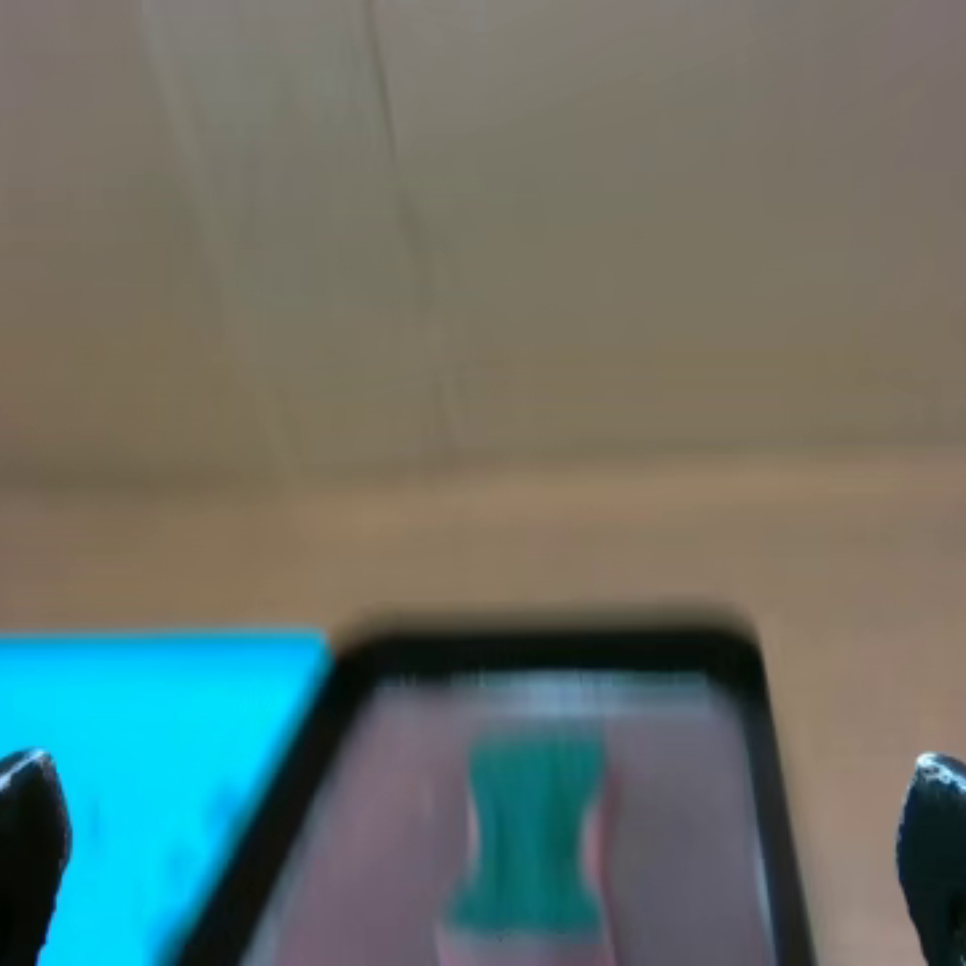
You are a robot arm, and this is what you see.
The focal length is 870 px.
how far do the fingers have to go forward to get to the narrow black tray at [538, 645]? 26 cm
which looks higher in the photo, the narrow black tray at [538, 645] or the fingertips the narrow black tray at [538, 645]
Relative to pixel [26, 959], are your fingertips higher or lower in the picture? higher
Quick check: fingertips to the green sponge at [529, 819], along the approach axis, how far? 17 cm
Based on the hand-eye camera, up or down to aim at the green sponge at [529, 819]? down
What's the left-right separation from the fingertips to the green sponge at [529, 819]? right: 2 cm
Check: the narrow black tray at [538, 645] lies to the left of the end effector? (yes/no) no
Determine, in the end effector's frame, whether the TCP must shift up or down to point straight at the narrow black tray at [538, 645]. down
